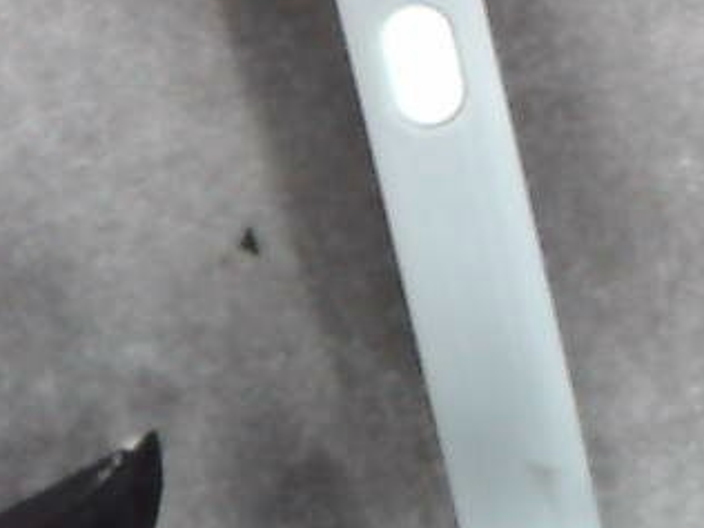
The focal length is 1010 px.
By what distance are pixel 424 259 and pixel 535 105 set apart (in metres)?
0.03

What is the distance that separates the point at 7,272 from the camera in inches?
6.09

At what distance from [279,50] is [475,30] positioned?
34 mm

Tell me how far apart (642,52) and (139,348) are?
86 mm

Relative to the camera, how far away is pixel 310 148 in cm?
15.3

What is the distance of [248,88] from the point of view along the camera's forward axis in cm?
15.5

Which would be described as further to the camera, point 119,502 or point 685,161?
point 685,161

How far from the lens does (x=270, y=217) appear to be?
152 mm

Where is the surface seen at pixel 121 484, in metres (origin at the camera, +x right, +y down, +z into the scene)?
(-0.026, 0.025, 0.123)

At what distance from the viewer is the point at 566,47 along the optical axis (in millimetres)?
151

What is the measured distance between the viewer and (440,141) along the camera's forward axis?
13.5cm

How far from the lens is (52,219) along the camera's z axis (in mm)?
155

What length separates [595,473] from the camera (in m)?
0.14

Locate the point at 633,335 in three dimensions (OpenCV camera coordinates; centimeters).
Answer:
(4.1, 1.1, 14.5)

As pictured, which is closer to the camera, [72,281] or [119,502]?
[119,502]

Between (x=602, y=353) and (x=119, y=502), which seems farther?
(x=602, y=353)

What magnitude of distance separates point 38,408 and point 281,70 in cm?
6.0

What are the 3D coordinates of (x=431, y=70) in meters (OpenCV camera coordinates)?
(0.010, -0.026, 0.135)

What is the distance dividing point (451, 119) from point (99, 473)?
0.202 ft

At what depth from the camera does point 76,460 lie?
15.0 cm
